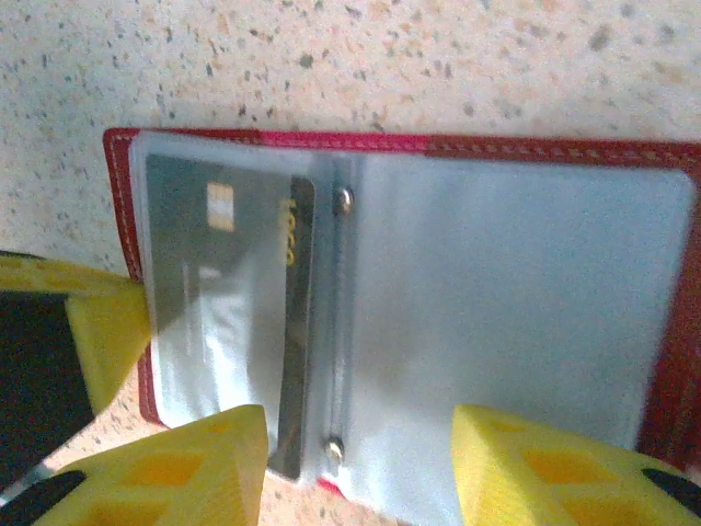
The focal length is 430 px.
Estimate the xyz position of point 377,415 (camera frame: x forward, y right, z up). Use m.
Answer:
(0.109, 0.006, -0.038)

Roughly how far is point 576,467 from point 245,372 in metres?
0.083

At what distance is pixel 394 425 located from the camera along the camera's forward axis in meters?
0.107

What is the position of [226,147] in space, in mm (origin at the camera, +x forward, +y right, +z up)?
(105, -31, 29)

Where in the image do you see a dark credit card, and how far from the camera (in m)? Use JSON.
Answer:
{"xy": [231, 275], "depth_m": 0.113}

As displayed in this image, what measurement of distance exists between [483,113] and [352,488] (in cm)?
10.2

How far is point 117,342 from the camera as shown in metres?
0.120

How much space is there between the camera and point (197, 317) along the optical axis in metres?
0.122

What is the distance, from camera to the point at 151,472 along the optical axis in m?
0.071

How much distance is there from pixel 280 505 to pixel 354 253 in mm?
97

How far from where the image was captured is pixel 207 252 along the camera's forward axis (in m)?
0.114

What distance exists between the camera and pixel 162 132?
0.424 ft

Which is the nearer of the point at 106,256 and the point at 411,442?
the point at 411,442

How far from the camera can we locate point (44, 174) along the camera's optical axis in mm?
160

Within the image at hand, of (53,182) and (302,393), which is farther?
(53,182)

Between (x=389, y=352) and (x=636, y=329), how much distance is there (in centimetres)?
5.1

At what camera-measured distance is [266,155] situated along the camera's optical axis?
0.100m
